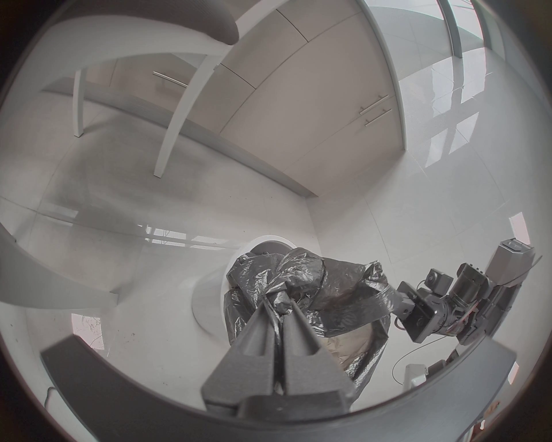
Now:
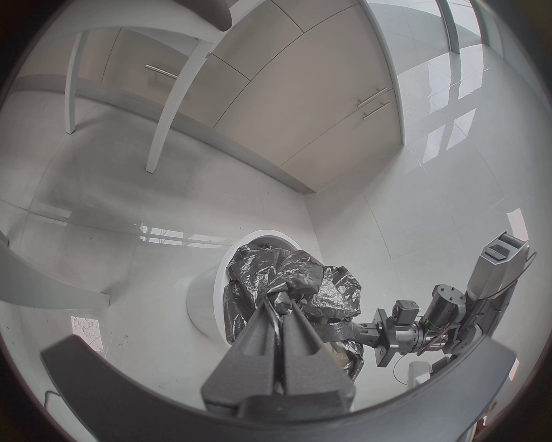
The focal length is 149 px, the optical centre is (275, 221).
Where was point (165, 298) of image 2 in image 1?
[171, 298]
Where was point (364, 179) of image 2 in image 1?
[366, 184]
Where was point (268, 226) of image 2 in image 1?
[271, 230]
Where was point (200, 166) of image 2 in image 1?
[205, 170]
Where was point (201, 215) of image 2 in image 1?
[207, 218]
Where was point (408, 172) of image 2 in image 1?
[409, 178]
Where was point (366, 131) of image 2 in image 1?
[368, 137]
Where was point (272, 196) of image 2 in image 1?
[275, 200]
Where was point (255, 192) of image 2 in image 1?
[259, 196]
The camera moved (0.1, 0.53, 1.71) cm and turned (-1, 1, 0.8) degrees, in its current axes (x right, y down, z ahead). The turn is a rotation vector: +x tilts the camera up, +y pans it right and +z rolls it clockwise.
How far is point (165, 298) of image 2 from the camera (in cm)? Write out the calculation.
In image 1: (171, 298)
Lens distortion: too large to triangulate
Depth by eye ≈ 27.2 cm
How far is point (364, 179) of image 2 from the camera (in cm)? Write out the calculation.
In image 1: (366, 184)
Lens distortion: too large to triangulate
Depth by eye ≈ 82.9 cm
